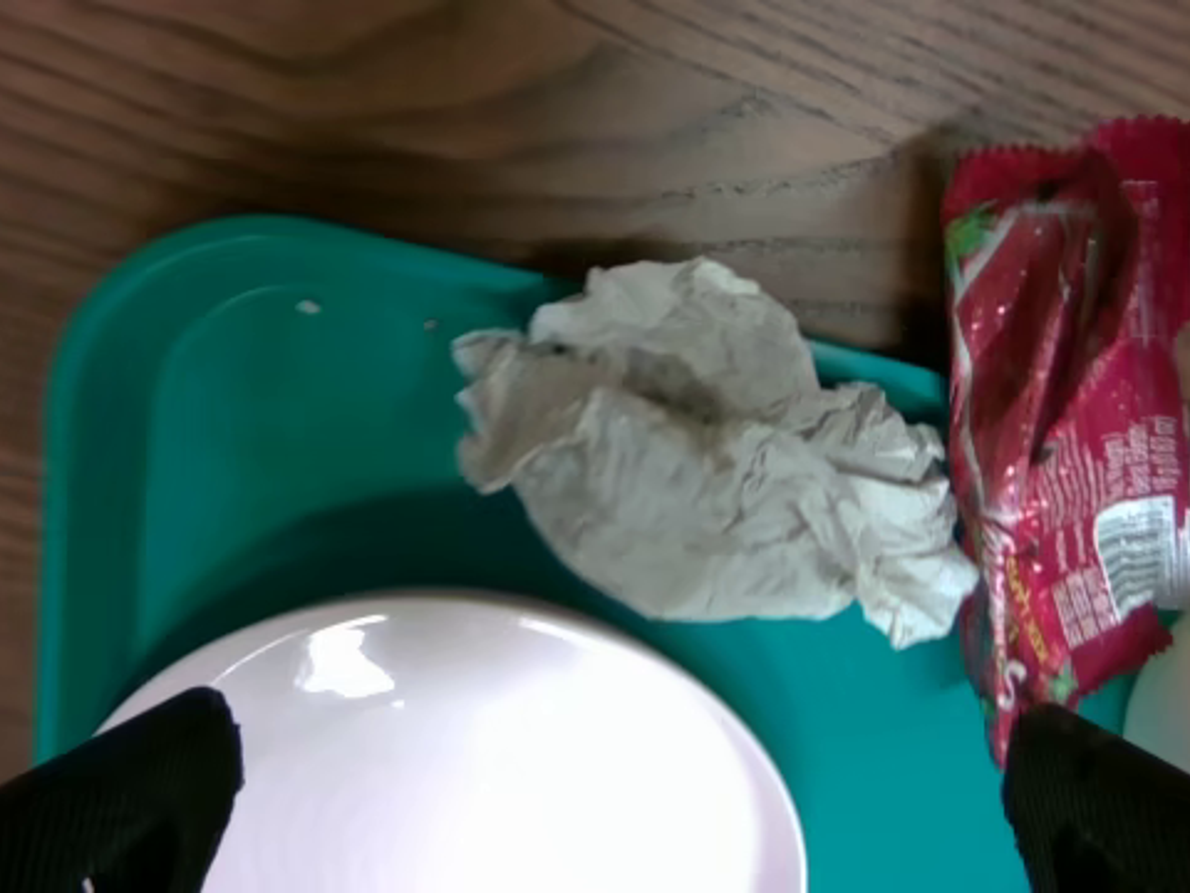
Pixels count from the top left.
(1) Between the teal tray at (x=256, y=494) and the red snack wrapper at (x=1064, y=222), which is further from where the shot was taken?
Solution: the teal tray
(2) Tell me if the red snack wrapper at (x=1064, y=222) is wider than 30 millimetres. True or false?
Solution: true
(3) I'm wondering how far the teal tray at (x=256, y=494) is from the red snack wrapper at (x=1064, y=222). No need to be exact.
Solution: around 17 centimetres
